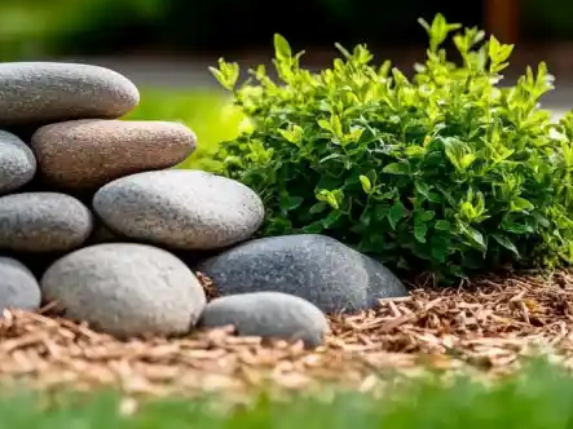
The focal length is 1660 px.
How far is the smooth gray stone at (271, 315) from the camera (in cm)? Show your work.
Edges: (204, 308), (329, 328)
Real span ≈ 25.6 cm
Span in pixels = √((329 - 204)² + (328 - 308)²) = 127 px
Distance = focal length · real span / span in pixels = 1660 · 25.6 / 127 = 334.6 cm
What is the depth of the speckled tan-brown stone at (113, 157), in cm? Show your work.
Edges: (37, 162), (197, 138)
Real span ≈ 37.2 cm
Span in pixels = √((197 - 37)² + (162 - 138)²) = 162 px
Distance = focal length · real span / span in pixels = 1660 · 37.2 / 162 = 381.2 cm
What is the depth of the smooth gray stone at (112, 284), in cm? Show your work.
Edges: (40, 289), (203, 289)
Real span ≈ 33.1 cm
Span in pixels = 203 - 40 = 163 px
Distance = focal length · real span / span in pixels = 1660 · 33.1 / 163 = 337.1 cm
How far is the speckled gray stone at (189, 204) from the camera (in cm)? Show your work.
Edges: (92, 209), (264, 209)
Real span ≈ 37.6 cm
Span in pixels = 264 - 92 = 172 px
Distance = focal length · real span / span in pixels = 1660 · 37.6 / 172 = 362.9 cm
